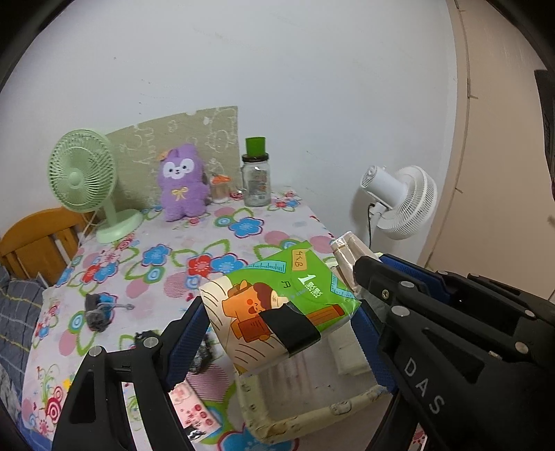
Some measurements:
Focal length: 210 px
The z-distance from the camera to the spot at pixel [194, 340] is 87 millimetres.
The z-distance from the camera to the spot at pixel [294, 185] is 738 millimetres.
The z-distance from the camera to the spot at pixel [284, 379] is 206 millimetres.
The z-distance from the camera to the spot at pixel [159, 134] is 512 millimetres.
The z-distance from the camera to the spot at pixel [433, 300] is 69 millimetres.
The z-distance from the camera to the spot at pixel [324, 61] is 502 millimetres.
